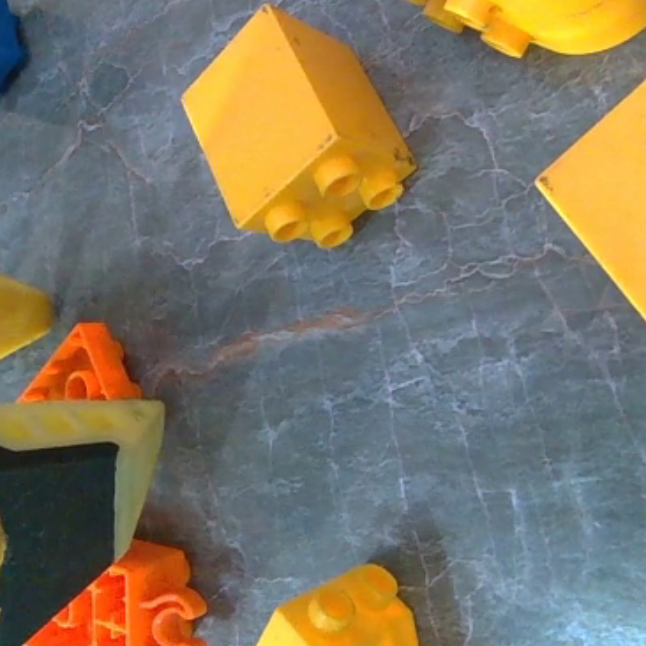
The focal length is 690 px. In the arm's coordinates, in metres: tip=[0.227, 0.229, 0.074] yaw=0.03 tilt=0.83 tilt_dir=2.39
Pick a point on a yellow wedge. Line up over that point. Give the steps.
Yellow wedge: at (332, 645)
Going straight down, the gripper lands at: (529, 470)
Error right in the image ≈ -0.030 m
Error up in the image ≈ -0.032 m
Image right, in the arm's axes = (cos(yaw), sin(yaw)) = (cos(0.03), sin(0.03)) = (1.000, 0.030)
Image up, in the arm's axes = (-sin(yaw), cos(yaw)) = (-0.030, 1.000)
Move = error right * image right + error up * image up = -0.030 * (1.000, 0.030) + (-0.032) * (-0.030, 1.000) = (-0.029, -0.033) m
Target = tip + move = (0.227, 0.229) + (-0.029, -0.033) = (0.198, 0.196) m
Length of the move = sqrt((-0.029)^2 + (-0.033)^2) = 0.044 m
Lined up already (within 0.02 m)? 0.044 >= 0.02, so no
